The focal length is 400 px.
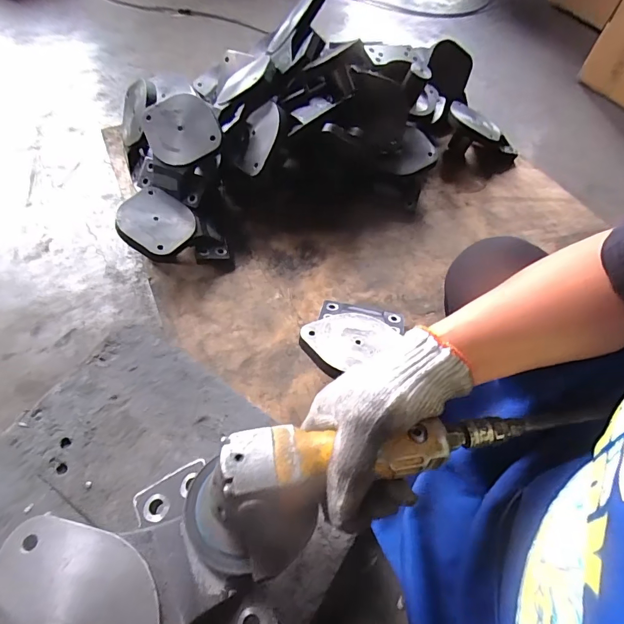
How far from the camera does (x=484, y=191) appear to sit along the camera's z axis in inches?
37.83

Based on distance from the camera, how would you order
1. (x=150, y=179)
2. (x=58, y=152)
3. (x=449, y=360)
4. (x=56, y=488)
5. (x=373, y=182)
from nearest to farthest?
(x=449, y=360)
(x=56, y=488)
(x=150, y=179)
(x=373, y=182)
(x=58, y=152)

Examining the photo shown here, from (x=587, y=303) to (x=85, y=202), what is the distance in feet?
3.76

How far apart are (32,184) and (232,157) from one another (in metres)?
0.67

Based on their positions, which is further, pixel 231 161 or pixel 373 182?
pixel 373 182

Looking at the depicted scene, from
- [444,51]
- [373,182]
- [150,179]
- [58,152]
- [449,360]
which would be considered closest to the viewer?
[449,360]

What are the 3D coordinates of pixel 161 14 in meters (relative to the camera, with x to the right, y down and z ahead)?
(-0.648, -1.282, 1.707)

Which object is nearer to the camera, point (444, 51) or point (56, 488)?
point (56, 488)

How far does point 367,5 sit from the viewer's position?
2149mm

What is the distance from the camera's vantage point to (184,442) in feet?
1.33

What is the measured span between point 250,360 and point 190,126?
443 millimetres

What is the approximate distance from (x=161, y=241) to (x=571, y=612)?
2.291 ft

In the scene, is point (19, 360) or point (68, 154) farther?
point (68, 154)

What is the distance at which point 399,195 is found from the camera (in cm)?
92.3

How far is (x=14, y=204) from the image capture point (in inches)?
40.56

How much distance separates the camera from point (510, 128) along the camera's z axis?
1599mm

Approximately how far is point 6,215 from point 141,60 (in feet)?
3.04

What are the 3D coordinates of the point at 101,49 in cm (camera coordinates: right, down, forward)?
(-78.6, -98.0, 148.1)

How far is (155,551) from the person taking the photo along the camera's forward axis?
0.940 feet

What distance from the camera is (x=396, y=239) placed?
84.0 centimetres

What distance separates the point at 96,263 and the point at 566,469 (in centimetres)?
96.6

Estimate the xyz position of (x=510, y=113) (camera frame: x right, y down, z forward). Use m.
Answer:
(0.788, -0.790, 1.578)

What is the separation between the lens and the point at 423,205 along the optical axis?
2.948 feet
